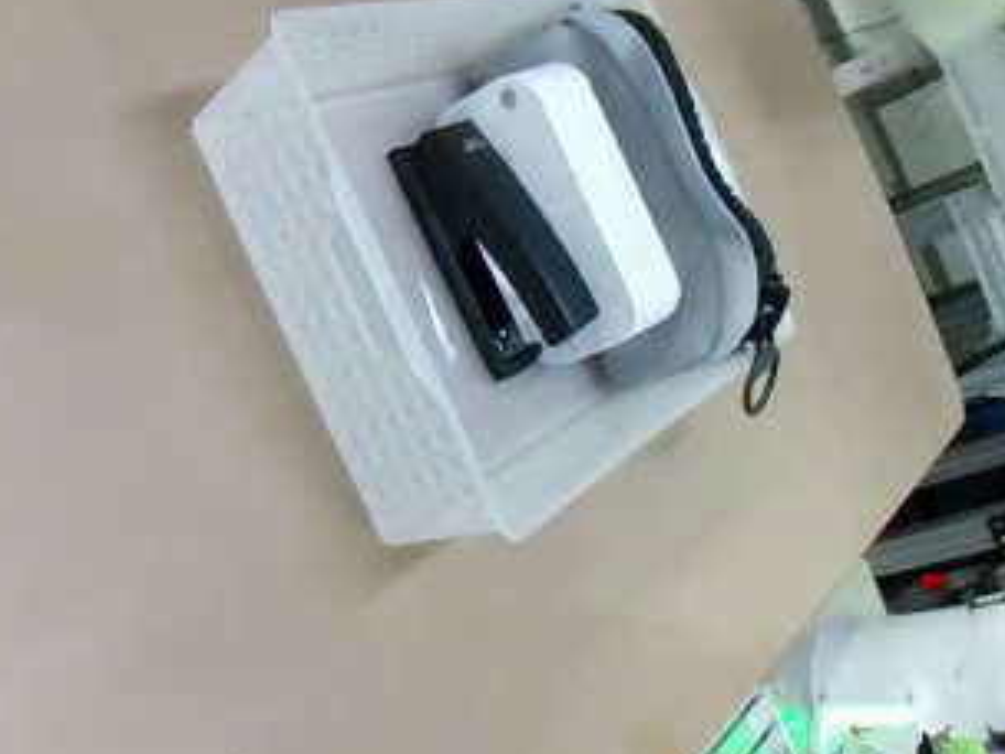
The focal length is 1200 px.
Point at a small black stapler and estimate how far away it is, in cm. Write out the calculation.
Location: (477, 219)
Opposite edges: (439, 130), (545, 343)
Span in pixels = sqrt((545 - 439)^2 + (343 - 130)^2) = 238 px
True span ≈ 10.9 cm
Distance from the camera = focal length * true span / span in pixels = 1200 * 10.9 / 238 = 55.0 cm
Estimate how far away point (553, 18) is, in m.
0.571
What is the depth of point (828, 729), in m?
0.951
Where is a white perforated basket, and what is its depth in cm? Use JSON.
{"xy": [447, 451], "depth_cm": 43.8}
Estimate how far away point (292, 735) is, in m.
0.433
